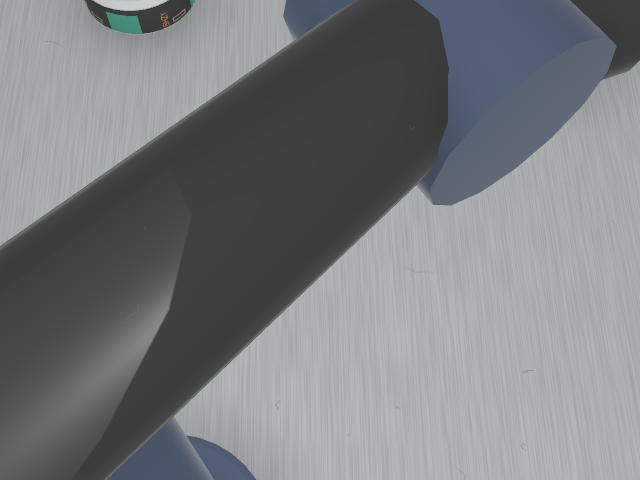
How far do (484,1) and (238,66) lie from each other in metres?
0.32

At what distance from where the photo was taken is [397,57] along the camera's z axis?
0.25 m

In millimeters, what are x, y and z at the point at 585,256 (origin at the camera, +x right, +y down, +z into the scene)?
(172, 11, 506)

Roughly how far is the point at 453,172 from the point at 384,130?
0.168 feet

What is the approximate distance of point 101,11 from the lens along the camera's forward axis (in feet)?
1.82

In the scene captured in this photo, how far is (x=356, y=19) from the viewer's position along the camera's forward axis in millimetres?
262

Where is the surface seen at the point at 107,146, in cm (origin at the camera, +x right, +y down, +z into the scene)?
(-14.6, -6.4, 53.5)

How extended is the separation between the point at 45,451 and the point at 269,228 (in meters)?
0.08

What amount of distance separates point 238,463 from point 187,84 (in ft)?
0.89

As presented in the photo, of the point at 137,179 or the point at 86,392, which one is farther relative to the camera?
the point at 137,179

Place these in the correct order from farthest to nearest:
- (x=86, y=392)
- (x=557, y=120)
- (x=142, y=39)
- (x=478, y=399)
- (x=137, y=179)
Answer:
(x=142, y=39) → (x=478, y=399) → (x=557, y=120) → (x=137, y=179) → (x=86, y=392)

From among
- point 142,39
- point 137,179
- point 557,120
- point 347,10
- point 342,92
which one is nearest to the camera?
point 137,179

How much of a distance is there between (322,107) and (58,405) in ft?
0.37

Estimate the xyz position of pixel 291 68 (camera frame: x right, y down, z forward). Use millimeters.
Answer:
(-9, -54, 245)

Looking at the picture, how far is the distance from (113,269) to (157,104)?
0.38 m

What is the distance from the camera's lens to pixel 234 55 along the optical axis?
1.858 ft

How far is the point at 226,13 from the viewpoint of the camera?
581 mm

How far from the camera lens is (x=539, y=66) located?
0.25 metres

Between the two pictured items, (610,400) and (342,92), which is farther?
(610,400)

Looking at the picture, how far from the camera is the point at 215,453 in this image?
1.380 feet

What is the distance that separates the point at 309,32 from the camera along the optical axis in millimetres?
270

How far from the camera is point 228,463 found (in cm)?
41.9
